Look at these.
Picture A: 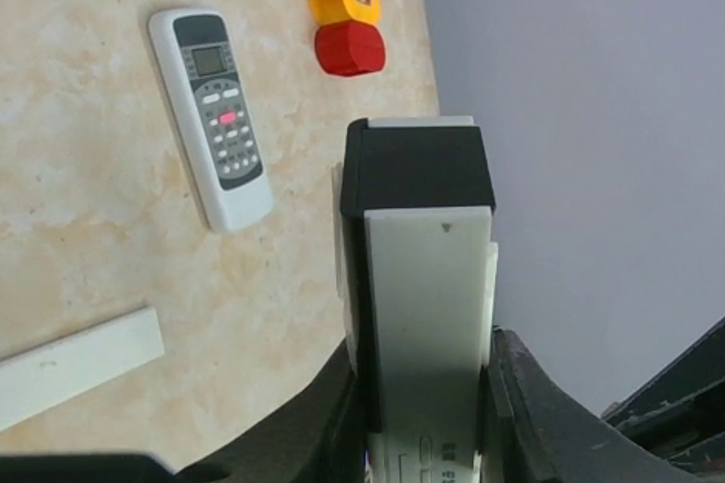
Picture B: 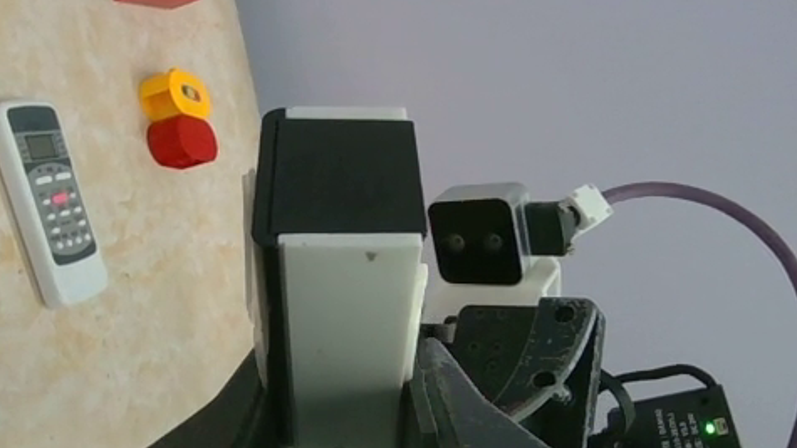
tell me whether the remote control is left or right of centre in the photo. left
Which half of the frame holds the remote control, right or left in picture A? left
